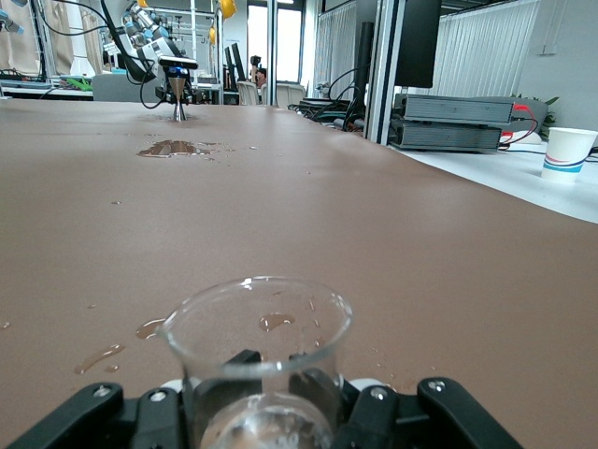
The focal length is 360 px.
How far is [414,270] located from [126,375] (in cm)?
19.4

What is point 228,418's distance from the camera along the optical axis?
10.7cm

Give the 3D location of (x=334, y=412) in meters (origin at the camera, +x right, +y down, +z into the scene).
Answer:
(0.010, 0.056, 0.108)

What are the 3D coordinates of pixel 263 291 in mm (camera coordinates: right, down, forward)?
(-23, 40, 223)

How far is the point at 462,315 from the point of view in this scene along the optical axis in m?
0.21

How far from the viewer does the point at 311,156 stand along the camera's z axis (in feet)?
2.09

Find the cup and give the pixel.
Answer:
(258,346)

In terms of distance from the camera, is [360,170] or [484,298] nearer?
[484,298]

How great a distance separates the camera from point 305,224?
33.8 centimetres

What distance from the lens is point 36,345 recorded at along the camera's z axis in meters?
0.17

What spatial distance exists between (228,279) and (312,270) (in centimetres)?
5.9

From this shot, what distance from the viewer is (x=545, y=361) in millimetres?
180

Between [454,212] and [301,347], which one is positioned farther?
[454,212]

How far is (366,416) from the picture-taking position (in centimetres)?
10.6

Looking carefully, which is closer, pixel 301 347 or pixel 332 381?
pixel 332 381

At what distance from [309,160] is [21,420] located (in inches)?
20.60

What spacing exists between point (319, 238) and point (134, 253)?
5.70 inches

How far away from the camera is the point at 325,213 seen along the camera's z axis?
369 millimetres
